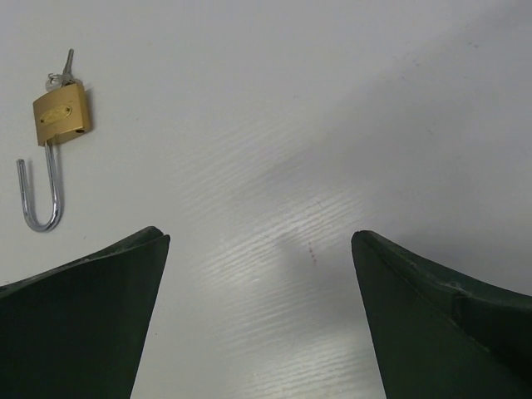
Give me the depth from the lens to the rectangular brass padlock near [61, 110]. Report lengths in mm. 302 millimetres
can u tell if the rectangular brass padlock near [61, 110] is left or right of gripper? left
